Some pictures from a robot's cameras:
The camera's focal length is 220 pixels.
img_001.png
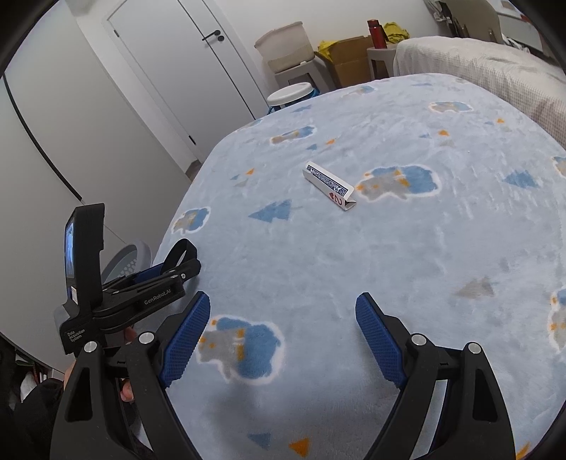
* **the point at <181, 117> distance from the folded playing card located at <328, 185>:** 2.00 metres
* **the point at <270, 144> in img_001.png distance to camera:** 0.37 metres
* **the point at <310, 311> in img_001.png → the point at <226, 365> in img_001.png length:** 0.08 metres
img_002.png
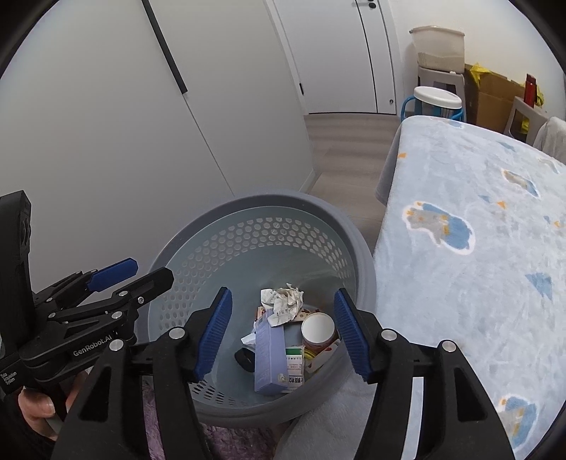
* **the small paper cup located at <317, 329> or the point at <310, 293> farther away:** The point at <310, 293>
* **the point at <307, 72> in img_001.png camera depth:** 1.09 metres
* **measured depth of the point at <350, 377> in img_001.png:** 0.11 metres
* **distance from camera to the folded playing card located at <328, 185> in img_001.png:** 0.21 metres
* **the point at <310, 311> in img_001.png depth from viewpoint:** 0.15 metres
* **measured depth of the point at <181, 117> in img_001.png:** 1.62 metres
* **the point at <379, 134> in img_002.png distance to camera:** 1.25 metres
